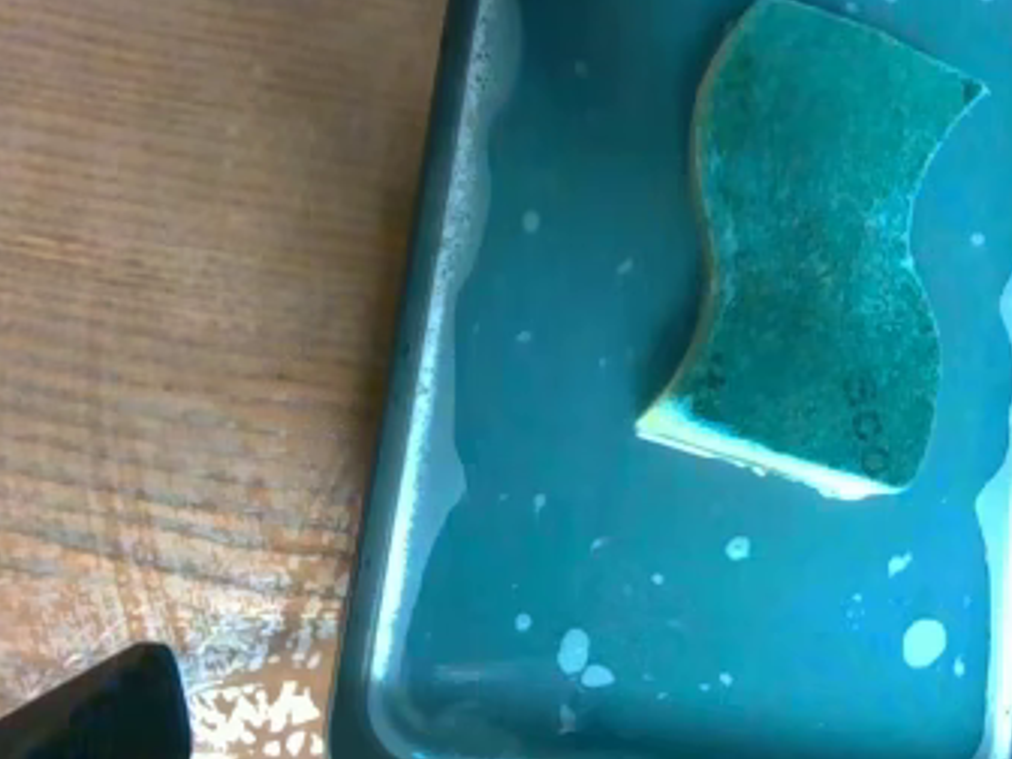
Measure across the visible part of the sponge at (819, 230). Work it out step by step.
Real size ≈ 11.7 cm
Edges: (775, 470), (857, 26)
Apparent size = sqrt((857 - 775)^2 + (470 - 26)^2) = 452 px
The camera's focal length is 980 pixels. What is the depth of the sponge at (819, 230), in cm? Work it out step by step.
Depth = focal length * real size / apparent size = 980 * 11.7 / 452 = 25.4 cm
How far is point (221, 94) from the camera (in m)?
0.252
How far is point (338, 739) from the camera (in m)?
0.229
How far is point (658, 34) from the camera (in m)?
0.269
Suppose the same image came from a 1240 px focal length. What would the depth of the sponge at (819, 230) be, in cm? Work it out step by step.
Depth = focal length * real size / apparent size = 1240 * 11.7 / 452 = 32.1 cm
